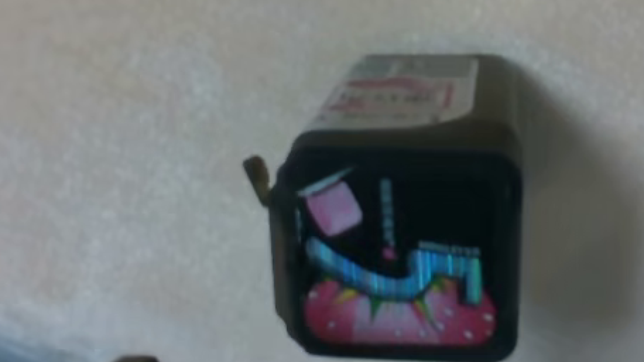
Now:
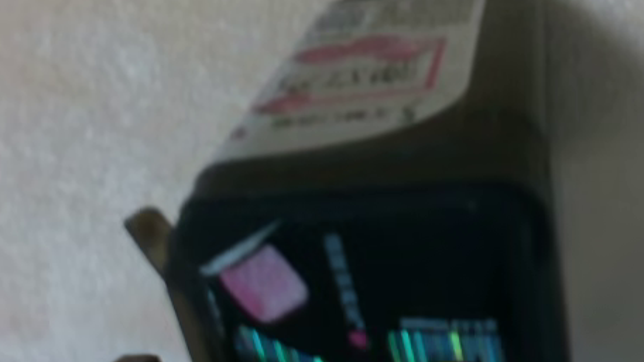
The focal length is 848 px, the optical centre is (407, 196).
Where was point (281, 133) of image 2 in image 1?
[350, 120]
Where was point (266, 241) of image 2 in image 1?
[342, 179]
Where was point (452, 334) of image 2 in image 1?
[450, 255]
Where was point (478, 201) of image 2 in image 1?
[480, 166]
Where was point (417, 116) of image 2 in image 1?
[441, 119]
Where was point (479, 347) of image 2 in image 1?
[466, 266]
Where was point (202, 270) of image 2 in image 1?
[298, 193]
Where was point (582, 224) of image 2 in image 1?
[523, 248]
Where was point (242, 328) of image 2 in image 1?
[313, 238]
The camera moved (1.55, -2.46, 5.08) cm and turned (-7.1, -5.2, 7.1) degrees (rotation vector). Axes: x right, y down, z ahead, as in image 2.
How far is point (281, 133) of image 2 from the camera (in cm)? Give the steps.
In image 1: (350, 120)
Lens distortion: small
With the camera's turn undone = (350, 120) rotated by (7.1, 5.2, -7.1) degrees = (411, 16)
Parallax in x = 411 − 281 = 130 px
Pixels from centre = 411 − 407 = 4 px
Depth = (focal length × move right − pixels from centre × move ahead) ÷ parallax = (848 × 1.55 − 4 × 5.08) ÷ 130 = (1314.4 − 20.32) ÷ 130 = 1294.08 ÷ 130 = 10.0 cm
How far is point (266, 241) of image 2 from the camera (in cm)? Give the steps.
In image 1: (342, 179)
Lens distortion: small
With the camera's turn undone = (342, 179) rotated by (7.1, 5.2, -7.1) degrees = (411, 77)
Parallax in y = 77 − 241 = -164 px
Pixels from centre = 77 − 196 = -119 px
Depth = (focal length × move down − pixels from centre × move ahead) ÷ parallax = (848 × (-2.46) − (-119) × 5.08) ÷ (-164) = (-2086.08 − (-604.52)) ÷ (-164) = -1481.56 ÷ (-164) = 9.0 cm
